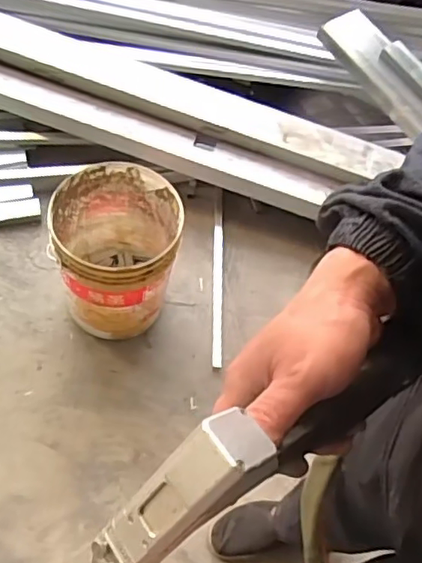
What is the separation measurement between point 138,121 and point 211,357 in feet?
2.32

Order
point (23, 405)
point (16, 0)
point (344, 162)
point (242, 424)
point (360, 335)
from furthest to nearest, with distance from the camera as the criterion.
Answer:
point (16, 0)
point (344, 162)
point (23, 405)
point (360, 335)
point (242, 424)

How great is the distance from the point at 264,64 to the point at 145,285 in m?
1.01

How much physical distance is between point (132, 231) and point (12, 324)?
0.40 meters

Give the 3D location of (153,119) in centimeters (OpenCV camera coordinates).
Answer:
(-17.1, -46.5, 164.1)

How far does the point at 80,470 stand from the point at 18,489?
0.15 meters

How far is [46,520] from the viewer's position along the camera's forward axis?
1211 mm

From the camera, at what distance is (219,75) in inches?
73.68

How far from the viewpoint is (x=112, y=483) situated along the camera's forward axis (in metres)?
1.27

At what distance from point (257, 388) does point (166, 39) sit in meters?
1.73

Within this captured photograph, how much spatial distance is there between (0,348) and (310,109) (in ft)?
4.16

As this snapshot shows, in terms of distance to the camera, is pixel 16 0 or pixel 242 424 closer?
pixel 242 424

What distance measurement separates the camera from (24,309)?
1.45 m

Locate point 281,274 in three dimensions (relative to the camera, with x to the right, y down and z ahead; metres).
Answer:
(0.187, -0.019, 1.616)

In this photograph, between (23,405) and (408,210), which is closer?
(408,210)

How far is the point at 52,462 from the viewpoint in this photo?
127.5cm

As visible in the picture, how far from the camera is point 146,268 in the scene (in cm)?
119.8

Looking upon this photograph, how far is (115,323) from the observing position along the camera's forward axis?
4.490ft

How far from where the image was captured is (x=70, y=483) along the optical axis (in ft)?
4.13

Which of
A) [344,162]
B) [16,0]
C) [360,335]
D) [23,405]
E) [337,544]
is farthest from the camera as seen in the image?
[16,0]

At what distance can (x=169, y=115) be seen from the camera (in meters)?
1.65

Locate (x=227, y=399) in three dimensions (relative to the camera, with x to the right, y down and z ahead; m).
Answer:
(0.010, 0.078, 0.381)

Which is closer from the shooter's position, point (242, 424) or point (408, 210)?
point (242, 424)
